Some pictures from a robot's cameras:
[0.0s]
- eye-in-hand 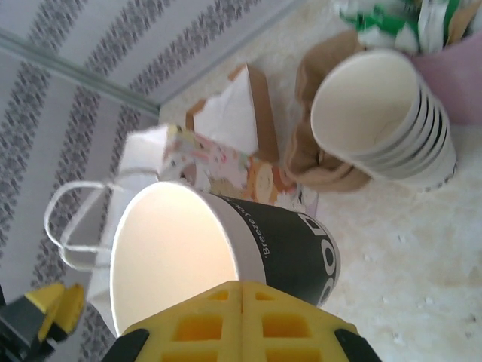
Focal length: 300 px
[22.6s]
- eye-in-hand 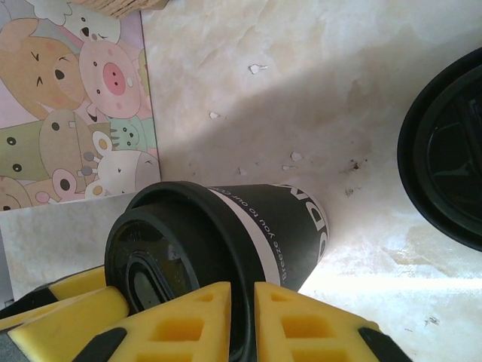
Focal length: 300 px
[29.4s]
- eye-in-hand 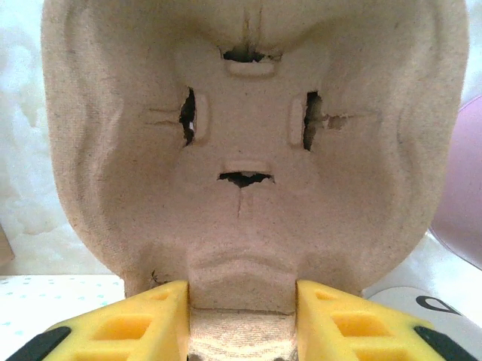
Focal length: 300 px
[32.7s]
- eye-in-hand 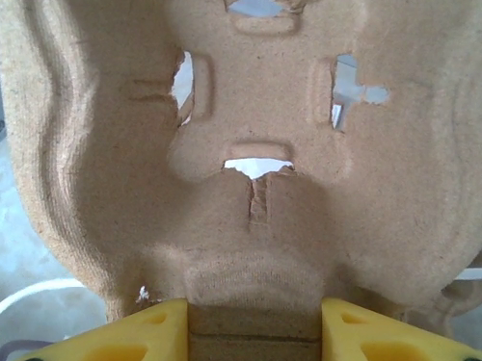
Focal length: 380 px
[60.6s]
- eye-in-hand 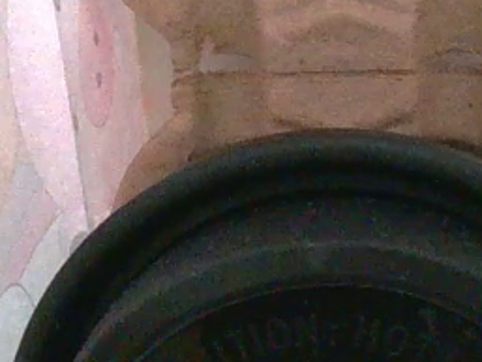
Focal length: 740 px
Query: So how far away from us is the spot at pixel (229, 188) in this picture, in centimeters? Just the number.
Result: 9.3
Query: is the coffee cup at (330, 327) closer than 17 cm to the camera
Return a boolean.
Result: True
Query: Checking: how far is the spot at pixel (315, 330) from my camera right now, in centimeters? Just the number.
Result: 8.0
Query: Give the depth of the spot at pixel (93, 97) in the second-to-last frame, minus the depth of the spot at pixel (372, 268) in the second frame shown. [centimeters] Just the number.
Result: -11.0
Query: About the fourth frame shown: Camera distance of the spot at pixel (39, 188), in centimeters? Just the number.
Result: 7.8
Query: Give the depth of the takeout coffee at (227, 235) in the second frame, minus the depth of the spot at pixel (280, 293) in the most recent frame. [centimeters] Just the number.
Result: 2.6
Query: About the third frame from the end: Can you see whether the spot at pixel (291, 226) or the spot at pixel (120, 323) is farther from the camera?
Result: spot at pixel (291, 226)
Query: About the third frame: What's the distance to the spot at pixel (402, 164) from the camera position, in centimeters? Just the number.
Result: 7.9
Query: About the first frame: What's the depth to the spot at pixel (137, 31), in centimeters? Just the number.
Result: 72.5
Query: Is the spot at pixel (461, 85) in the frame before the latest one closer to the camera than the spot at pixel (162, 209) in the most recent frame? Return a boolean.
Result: True
